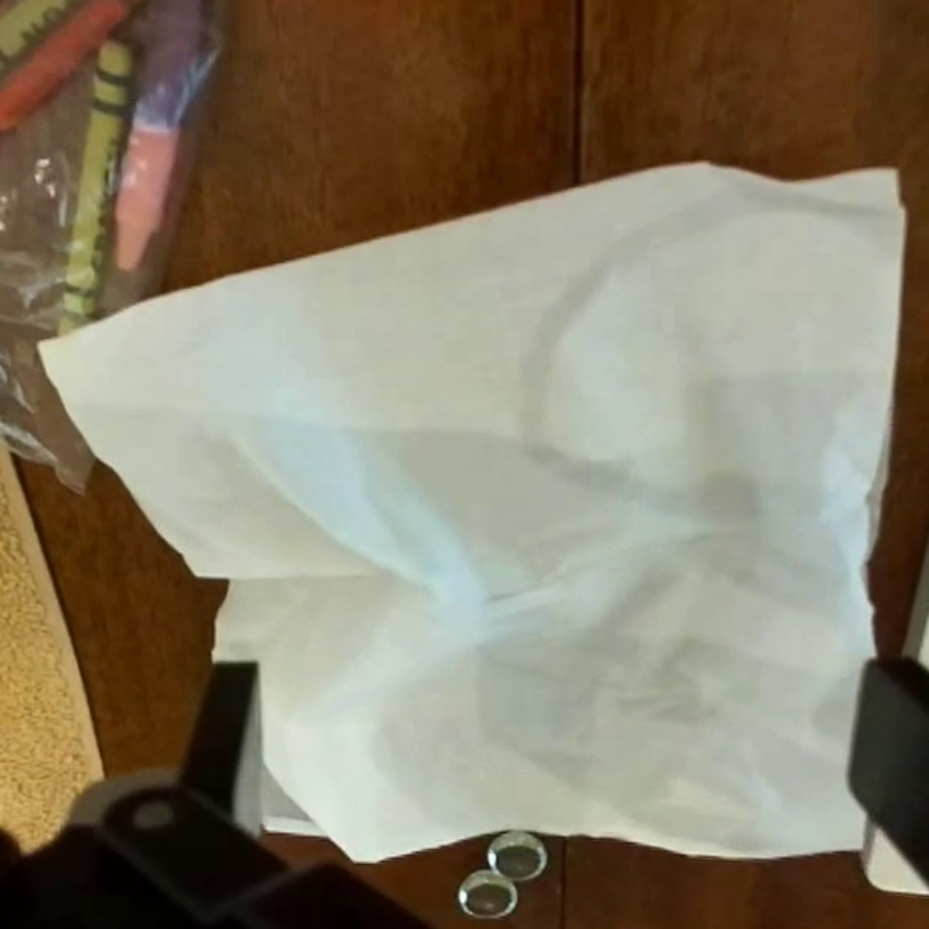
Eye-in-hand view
In comparison with the crayon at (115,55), is the white napkin at (500,428) positioned left or right in the photo?
Right.
If the white napkin at (500,428) were slid to the crayon, which way would it move in the image, down or up?
Up.
Can you confirm whether the white napkin at (500,428) is narrower than 10 cm? True or false?
False.
